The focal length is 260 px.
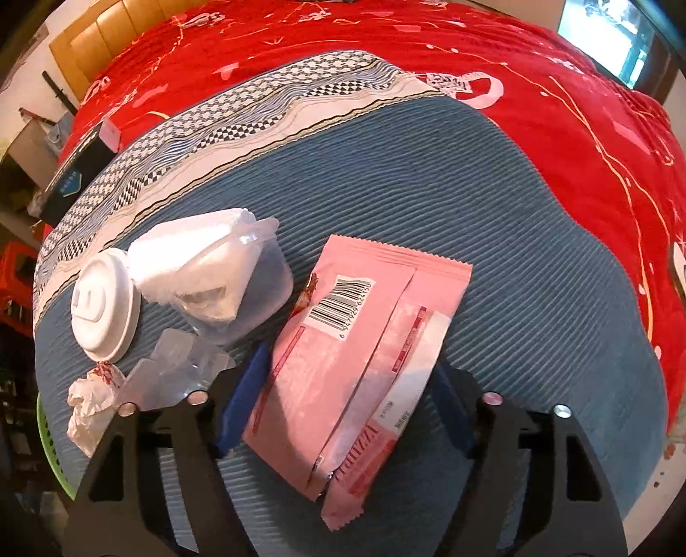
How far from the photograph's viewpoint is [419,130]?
7.32 inches

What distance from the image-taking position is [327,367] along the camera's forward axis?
0.099m

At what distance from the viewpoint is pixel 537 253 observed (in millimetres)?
138

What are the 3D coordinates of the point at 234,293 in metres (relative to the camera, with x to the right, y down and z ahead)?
(-0.041, 0.006, 0.092)

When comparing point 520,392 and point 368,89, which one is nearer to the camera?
point 520,392

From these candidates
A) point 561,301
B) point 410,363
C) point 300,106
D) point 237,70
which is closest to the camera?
point 410,363

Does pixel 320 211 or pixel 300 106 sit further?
pixel 300 106

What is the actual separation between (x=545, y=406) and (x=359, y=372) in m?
0.100

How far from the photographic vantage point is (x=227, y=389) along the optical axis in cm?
7.6

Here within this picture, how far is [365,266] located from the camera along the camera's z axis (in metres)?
0.122

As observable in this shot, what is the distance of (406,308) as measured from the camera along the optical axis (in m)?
0.105

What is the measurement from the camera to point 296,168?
0.179 m

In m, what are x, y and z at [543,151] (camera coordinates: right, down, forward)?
(0.196, -0.124, 0.183)

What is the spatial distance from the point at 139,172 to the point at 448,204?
29.7 cm

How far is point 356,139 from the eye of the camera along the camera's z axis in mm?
187

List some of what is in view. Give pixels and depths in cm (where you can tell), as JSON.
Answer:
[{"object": "crumpled clear film", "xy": [176, 368]}, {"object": "pink wrapper", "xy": [360, 355], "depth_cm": 9.8}, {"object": "crumpled tissue", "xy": [92, 406]}, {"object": "white round lid", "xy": [105, 309]}, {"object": "clear plastic container", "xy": [240, 282]}]

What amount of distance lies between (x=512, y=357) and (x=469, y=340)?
1.02 inches

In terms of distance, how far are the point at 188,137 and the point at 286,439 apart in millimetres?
285
